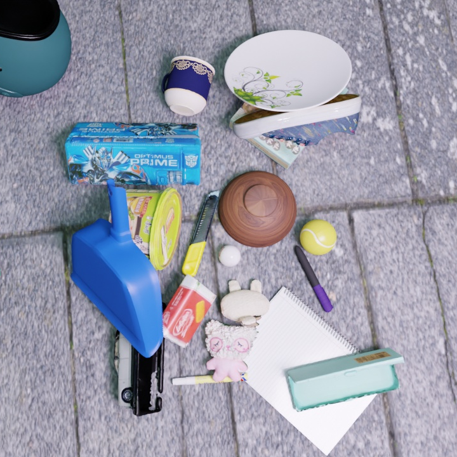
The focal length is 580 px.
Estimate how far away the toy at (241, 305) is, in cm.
103.5
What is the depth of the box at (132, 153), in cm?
110.3
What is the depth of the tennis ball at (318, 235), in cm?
105.7
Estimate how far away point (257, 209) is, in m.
1.03
